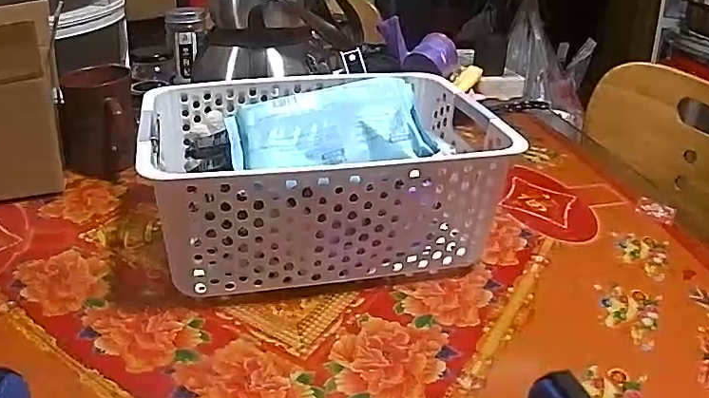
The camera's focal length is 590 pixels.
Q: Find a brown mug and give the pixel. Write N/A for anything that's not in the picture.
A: 95,119
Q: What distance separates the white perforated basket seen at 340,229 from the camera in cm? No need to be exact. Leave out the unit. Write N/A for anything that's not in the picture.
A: 44
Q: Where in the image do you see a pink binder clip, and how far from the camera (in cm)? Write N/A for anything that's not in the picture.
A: N/A
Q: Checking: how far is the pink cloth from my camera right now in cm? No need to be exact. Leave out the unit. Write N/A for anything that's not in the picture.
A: N/A
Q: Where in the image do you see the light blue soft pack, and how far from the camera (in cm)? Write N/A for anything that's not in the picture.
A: 328,135, 43 cm
